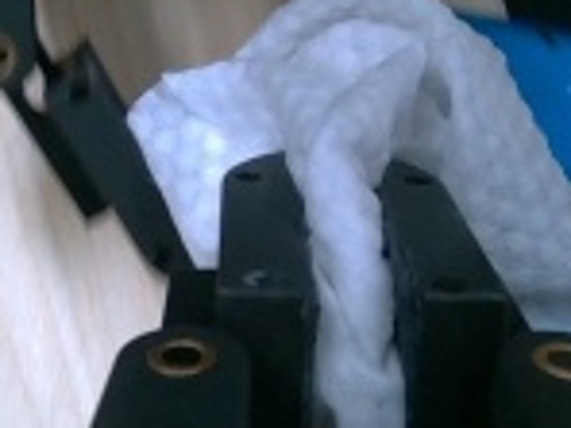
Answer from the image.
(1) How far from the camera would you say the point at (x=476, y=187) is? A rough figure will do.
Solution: ~9 cm.
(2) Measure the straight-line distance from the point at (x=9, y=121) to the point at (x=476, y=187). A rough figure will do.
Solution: ~10 cm.
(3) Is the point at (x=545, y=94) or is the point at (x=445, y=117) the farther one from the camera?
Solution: The point at (x=545, y=94).
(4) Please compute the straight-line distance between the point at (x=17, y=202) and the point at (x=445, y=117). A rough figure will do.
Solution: ~9 cm.
